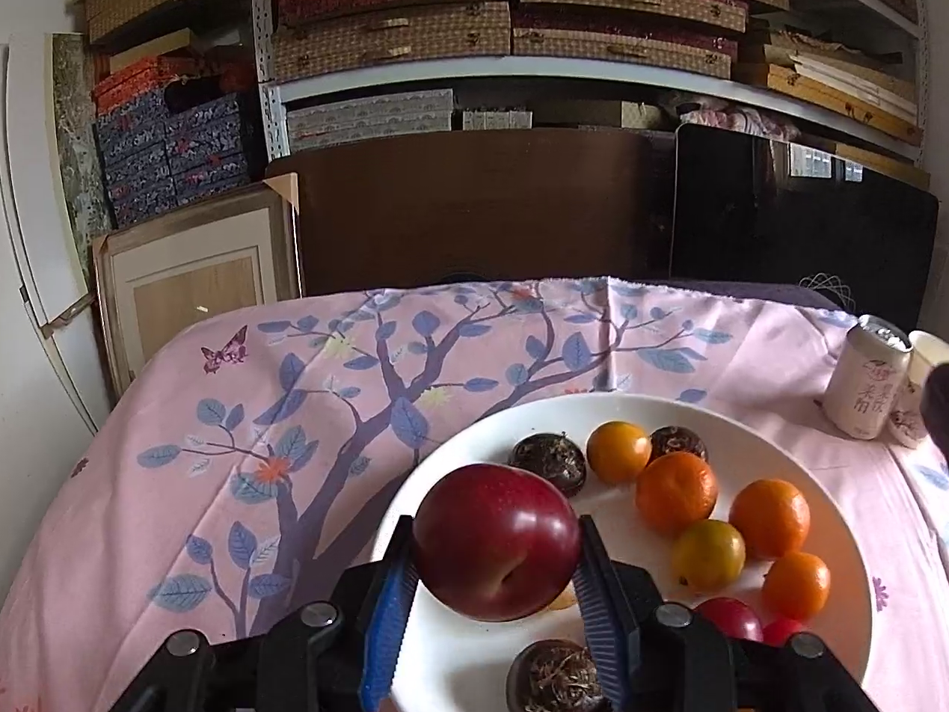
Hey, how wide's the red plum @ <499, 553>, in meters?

0.039 meters.

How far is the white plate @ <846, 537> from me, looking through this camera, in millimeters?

193 millimeters.

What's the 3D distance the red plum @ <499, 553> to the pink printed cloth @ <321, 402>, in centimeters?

28.6 centimeters.

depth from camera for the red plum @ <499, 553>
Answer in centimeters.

9.4 centimeters.

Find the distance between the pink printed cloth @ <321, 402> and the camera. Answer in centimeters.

34.4 centimeters.

